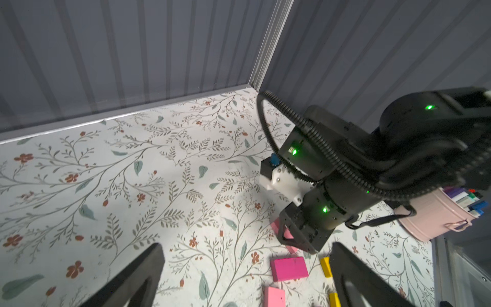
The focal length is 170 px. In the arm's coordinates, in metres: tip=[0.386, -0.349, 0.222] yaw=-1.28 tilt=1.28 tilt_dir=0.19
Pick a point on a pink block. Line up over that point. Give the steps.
Pink block: pixel (289, 269)
Spot straight below the gripper: (196, 302)
Error right in the picture: about 0.141 m
Error up in the picture: about 0.042 m
Picture right, in the arm's axes = (cos(yaw), sin(yaw)) = (cos(-1.28), sin(-1.28)) = (0.287, -0.958)
Picture up, in the arm's axes = (-sin(yaw), cos(yaw)) = (0.958, 0.287)
Move = error right * picture right + error up * picture up = 0.141 * (0.287, -0.958) + 0.042 * (0.958, 0.287) = (0.081, -0.123) m
New position = tip + move = (0.386, -0.349) + (0.081, -0.123) = (0.467, -0.472) m
Length of the move = sqrt(0.081^2 + (-0.123)^2) = 0.147 m
Already lined up (within 0.02 m)? 0.147 >= 0.02, so no
